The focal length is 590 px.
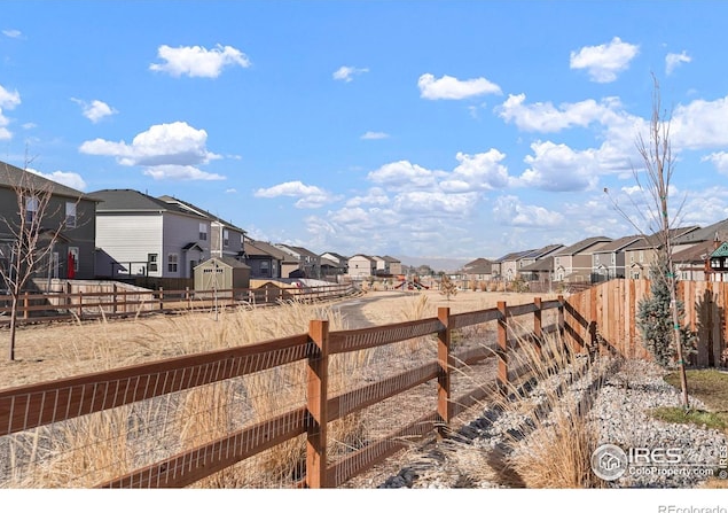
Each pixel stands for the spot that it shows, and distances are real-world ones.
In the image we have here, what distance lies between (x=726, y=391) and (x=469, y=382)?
11.2 ft

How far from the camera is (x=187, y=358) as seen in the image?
2754 mm

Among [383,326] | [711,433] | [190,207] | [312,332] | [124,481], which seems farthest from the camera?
[190,207]

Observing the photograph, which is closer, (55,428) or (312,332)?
(312,332)

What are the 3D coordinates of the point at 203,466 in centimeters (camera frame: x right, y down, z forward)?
(-77, 100, 281)

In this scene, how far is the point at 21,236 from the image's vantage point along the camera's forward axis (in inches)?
479

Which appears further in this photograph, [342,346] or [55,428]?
[55,428]

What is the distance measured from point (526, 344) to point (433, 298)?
1145 inches

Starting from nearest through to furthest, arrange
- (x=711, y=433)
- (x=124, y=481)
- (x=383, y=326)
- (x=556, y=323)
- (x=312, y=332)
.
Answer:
1. (x=124, y=481)
2. (x=312, y=332)
3. (x=383, y=326)
4. (x=711, y=433)
5. (x=556, y=323)

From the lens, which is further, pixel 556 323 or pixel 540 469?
pixel 556 323

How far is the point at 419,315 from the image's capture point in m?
12.2

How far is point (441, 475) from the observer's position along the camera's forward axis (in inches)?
168

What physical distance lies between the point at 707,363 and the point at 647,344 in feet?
4.57

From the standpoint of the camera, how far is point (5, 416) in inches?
80.2

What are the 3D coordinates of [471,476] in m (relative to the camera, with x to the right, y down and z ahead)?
(0.77, 1.57, 4.19)

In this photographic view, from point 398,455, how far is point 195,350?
2.25 meters

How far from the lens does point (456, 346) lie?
1086cm

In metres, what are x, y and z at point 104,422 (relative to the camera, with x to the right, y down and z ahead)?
(-1.70, 1.09, 3.86)

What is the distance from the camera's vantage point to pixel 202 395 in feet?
14.0

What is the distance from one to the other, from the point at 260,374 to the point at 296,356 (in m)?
1.41

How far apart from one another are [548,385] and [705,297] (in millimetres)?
6977

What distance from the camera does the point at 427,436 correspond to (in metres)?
5.04

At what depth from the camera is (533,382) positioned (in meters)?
8.11
